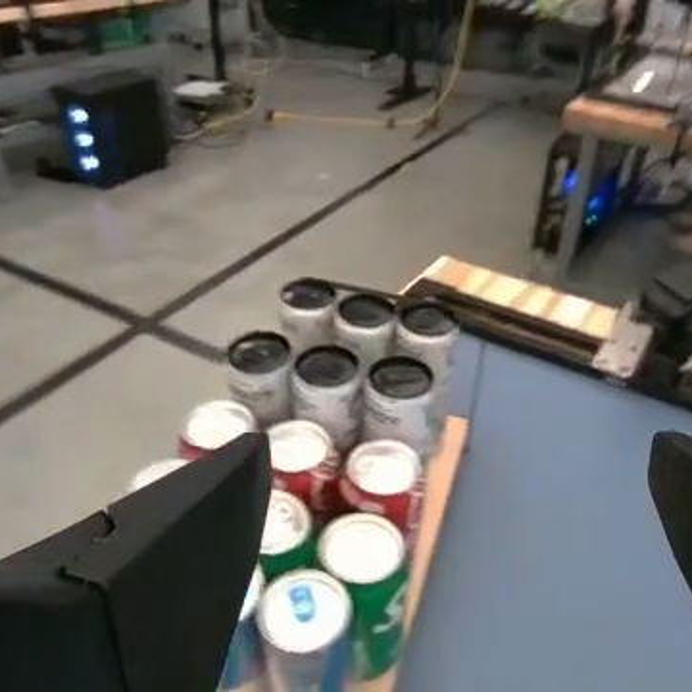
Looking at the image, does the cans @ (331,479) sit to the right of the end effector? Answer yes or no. no
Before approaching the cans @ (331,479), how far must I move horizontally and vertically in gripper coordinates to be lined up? left 0.066 metres; down 0.199 metres
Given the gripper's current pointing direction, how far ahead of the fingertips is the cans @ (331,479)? about 0.316 metres
